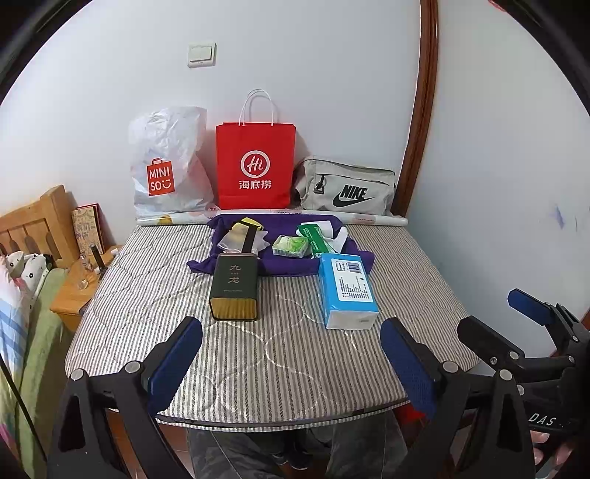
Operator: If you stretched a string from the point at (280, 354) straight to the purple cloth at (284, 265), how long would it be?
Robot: 19 centimetres
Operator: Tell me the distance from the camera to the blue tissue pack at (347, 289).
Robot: 39 centimetres
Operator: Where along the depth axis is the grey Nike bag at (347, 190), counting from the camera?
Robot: 68 centimetres
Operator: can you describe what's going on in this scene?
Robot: a table with a striped cover stands against a white wall, with shopping bags and a sports bag lined up at the back and a few small items and boxes in front of them. part of a bed with a wooden headboard is on the left. black robot arms or grippers with blue pads reach in from the bottom and right, and someone's legs are visible under the table.
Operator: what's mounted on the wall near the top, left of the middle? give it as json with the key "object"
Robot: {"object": "light switch"}
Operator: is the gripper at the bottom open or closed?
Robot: it's open
